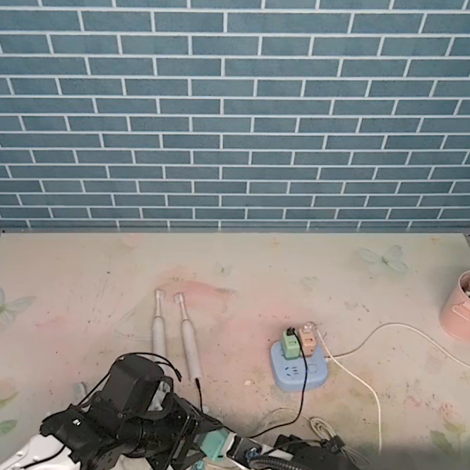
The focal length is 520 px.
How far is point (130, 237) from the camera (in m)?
1.23
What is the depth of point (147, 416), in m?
0.69
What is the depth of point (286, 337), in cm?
96.3
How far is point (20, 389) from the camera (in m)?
0.97
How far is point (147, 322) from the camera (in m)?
1.07
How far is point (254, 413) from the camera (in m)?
0.95
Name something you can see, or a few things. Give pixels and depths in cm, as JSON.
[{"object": "pink plug adapter", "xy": [308, 332], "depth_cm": 96.1}, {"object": "green plug adapter", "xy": [291, 349], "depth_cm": 94.9}, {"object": "blue power strip cube", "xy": [288, 373], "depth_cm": 96.6}]
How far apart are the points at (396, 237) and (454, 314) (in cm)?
30.0
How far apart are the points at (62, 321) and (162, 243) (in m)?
0.30
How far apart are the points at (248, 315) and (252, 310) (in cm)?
1.5
